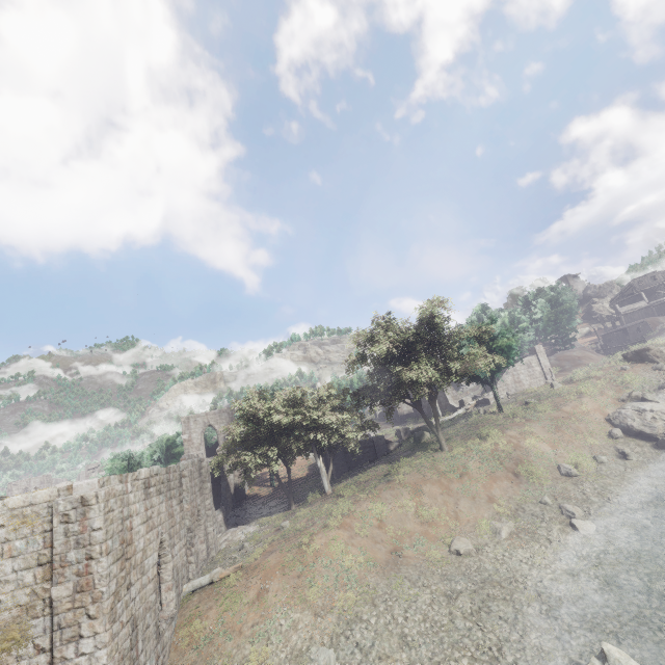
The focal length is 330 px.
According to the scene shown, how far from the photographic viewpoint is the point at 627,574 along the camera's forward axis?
546 inches

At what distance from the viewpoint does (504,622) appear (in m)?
12.4

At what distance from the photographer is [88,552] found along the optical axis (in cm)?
951

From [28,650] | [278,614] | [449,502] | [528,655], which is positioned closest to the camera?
[28,650]

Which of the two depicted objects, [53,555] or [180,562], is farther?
[180,562]

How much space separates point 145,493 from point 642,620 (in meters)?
19.0

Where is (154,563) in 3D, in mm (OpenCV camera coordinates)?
(-7063, 9164, 13180)

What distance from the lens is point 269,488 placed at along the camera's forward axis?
38.3 metres

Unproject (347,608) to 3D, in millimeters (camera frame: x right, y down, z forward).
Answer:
(626, 11460, 13812)

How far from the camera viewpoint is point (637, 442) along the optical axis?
24406 millimetres

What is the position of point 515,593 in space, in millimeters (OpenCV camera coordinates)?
(7597, 10825, 13773)

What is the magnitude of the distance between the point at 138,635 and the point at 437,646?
33.7 feet

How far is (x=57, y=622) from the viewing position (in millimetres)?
8883

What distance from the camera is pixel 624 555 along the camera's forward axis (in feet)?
49.0

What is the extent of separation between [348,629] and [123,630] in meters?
7.99

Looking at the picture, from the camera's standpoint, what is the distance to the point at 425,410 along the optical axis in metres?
54.8

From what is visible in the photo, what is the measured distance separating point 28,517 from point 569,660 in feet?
56.6

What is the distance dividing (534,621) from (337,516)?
10163mm

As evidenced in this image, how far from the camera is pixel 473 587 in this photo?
569 inches

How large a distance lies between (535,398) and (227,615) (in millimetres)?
32675

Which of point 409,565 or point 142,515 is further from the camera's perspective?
point 409,565

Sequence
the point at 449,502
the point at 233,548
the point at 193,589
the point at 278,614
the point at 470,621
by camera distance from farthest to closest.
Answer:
the point at 233,548
the point at 449,502
the point at 193,589
the point at 278,614
the point at 470,621

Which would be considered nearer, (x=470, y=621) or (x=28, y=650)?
(x=28, y=650)
